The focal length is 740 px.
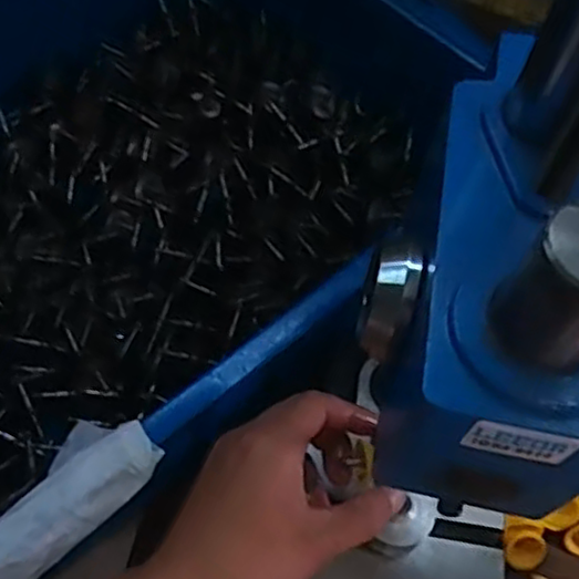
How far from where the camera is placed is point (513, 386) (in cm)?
22.4

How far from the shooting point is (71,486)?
0.338 m

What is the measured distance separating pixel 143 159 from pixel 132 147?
0.044 feet

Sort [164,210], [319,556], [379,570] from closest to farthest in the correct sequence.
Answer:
[319,556] → [379,570] → [164,210]

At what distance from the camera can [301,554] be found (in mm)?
332

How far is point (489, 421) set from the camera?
0.731 feet

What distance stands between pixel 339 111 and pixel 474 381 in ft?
1.411

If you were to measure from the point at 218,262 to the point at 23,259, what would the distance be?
0.142 metres

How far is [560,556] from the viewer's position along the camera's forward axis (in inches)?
18.64

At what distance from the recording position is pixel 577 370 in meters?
0.226

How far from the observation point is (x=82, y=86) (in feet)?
1.982

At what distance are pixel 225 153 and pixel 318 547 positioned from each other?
0.341m

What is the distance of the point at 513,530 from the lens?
46.5 centimetres

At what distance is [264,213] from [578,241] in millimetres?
377

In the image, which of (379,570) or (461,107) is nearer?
(461,107)

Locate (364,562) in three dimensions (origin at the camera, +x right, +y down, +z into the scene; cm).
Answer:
(4.1, 15.1, 40.7)

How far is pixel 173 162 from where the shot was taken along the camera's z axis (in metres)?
0.580

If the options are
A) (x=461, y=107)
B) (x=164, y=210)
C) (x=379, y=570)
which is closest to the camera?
(x=461, y=107)

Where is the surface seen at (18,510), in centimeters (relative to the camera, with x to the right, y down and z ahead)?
(-12.9, 10.6, 33.1)

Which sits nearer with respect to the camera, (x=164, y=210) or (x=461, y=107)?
(x=461, y=107)

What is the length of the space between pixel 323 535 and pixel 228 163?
33.1cm

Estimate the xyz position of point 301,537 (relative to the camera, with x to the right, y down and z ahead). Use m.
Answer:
(0.005, 0.113, 0.332)
